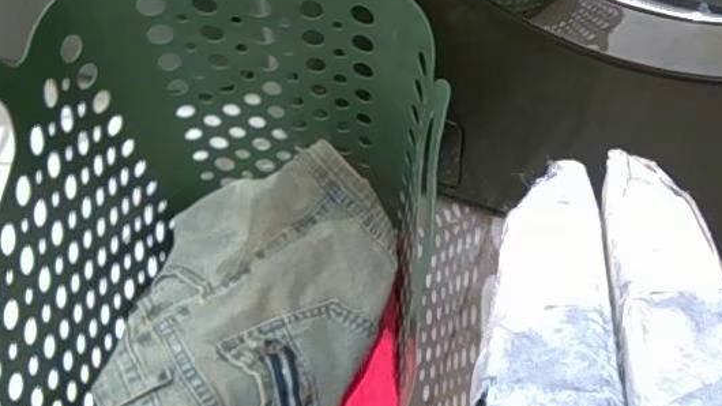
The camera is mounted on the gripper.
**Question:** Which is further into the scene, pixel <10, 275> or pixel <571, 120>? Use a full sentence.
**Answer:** Between pixel <10, 275> and pixel <571, 120>, the more distant from the lens is pixel <571, 120>.

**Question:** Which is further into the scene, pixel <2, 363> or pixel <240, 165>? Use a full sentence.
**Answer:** Between pixel <2, 363> and pixel <240, 165>, the more distant from the lens is pixel <240, 165>.

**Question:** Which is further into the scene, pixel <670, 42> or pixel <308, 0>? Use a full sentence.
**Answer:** Between pixel <670, 42> and pixel <308, 0>, the more distant from the lens is pixel <308, 0>.

